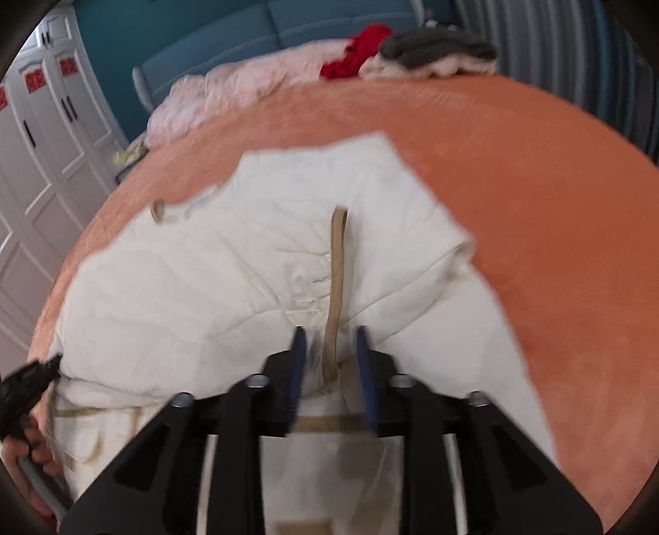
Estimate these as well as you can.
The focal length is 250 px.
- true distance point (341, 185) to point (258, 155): 16.7 cm
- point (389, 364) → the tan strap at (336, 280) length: 5.6 cm
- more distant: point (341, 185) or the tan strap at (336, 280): Point (341, 185)
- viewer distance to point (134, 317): 18.2 cm
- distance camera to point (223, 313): 15.5 cm
